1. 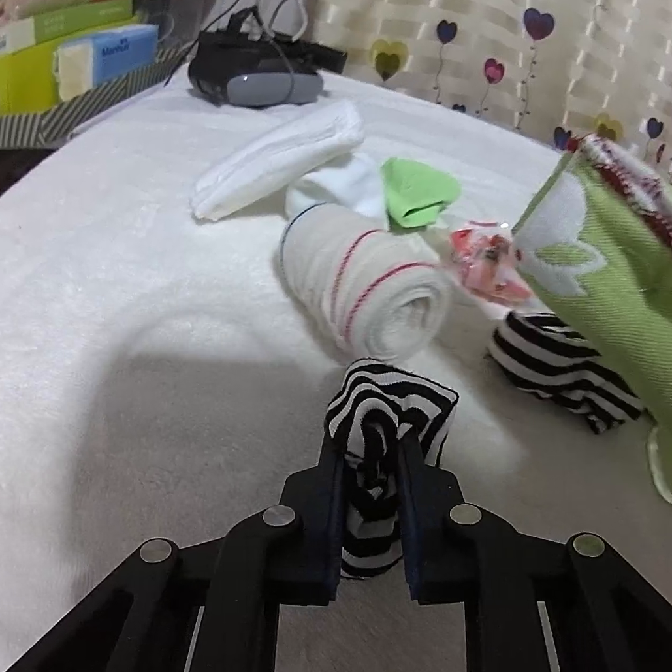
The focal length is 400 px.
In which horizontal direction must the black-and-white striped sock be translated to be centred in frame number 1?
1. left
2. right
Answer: 1. left
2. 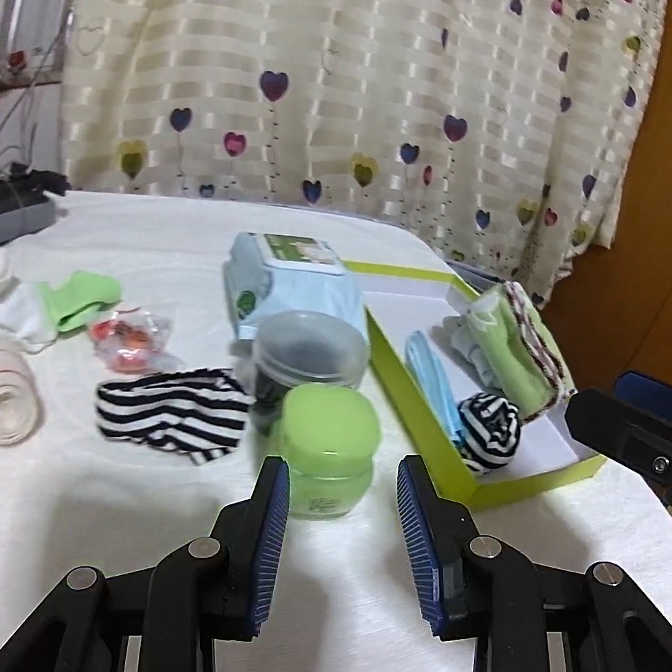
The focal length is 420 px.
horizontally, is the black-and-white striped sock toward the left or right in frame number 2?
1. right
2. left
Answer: 2. left
